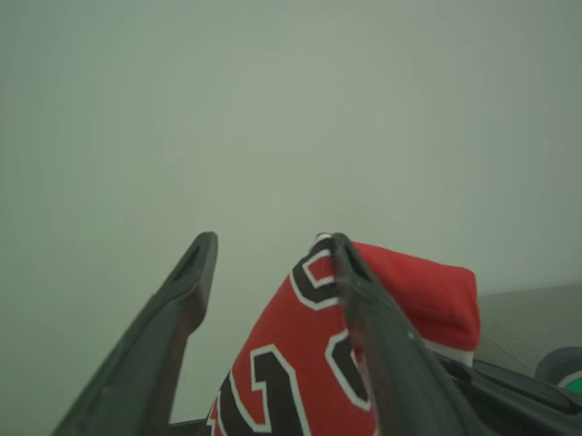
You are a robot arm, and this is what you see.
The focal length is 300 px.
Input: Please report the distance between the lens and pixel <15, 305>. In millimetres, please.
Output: Approx. 424mm
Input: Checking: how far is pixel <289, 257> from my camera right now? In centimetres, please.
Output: Approx. 55.5cm
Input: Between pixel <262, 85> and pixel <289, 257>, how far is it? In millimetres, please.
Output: Approx. 302mm
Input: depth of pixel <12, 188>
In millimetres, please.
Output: Approx. 388mm
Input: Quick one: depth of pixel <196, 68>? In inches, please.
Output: Approx. 16.8in
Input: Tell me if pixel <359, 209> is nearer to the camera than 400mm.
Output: No
